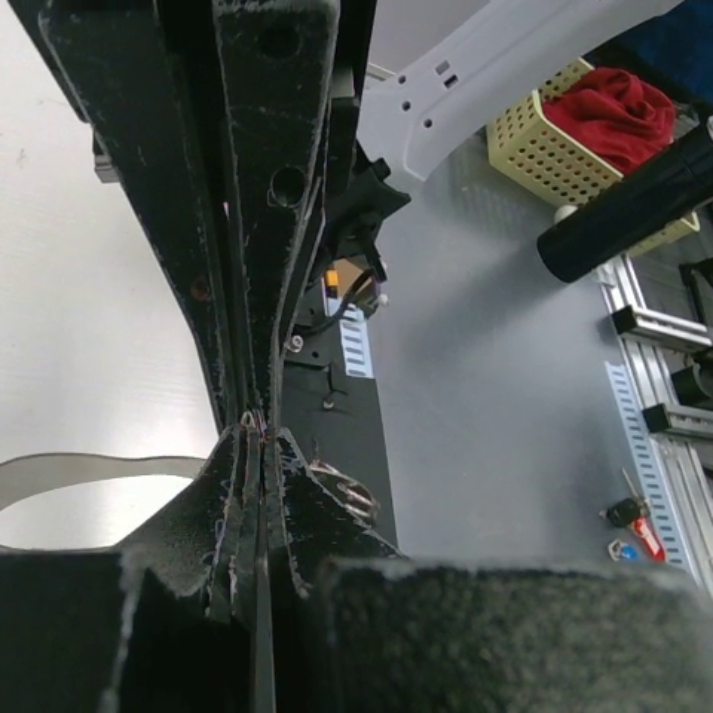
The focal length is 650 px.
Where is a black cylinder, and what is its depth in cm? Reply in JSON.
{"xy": [695, 170], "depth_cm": 61.4}
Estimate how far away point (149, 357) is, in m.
0.461
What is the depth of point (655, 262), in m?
2.661
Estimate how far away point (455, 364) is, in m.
0.610
